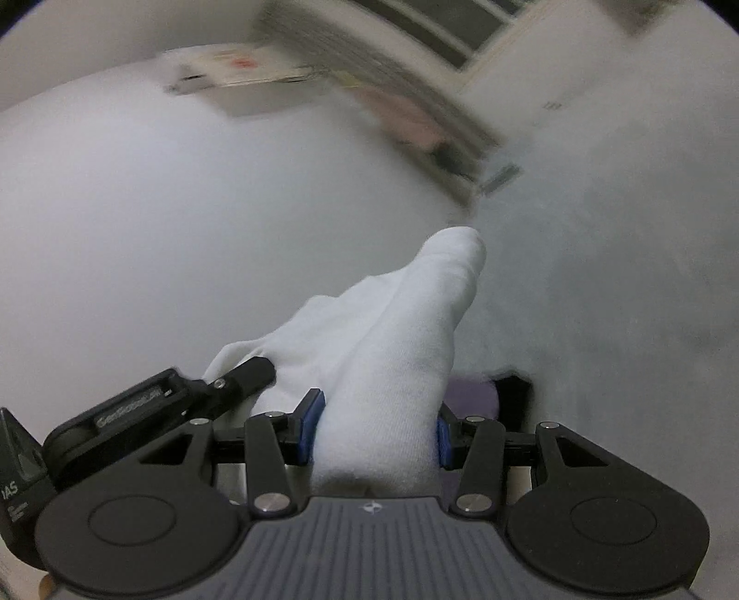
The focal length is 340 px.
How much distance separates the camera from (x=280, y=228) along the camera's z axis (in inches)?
58.03

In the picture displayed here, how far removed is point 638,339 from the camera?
0.22 metres

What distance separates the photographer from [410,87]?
2080mm

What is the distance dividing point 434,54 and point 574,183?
2.36 meters

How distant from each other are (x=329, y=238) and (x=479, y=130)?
1505 millimetres

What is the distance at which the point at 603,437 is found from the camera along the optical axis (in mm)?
199

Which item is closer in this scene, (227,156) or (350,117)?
(227,156)

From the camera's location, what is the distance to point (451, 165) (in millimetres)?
2331

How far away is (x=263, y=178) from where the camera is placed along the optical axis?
1.54 meters

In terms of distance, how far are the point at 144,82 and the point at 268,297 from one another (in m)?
1.64

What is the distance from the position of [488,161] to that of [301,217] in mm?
939

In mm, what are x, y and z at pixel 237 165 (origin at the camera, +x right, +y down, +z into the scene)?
(-663, -777, 1486)

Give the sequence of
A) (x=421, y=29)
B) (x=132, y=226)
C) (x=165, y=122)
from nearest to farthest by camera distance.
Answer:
1. (x=132, y=226)
2. (x=165, y=122)
3. (x=421, y=29)

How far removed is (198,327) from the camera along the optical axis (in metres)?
1.09

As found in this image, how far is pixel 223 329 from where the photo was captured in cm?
114.4

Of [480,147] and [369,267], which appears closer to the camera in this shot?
[369,267]

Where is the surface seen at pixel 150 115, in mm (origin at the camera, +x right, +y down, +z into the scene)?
(-1160, -1090, 1293)

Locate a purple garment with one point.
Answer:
[471,393]
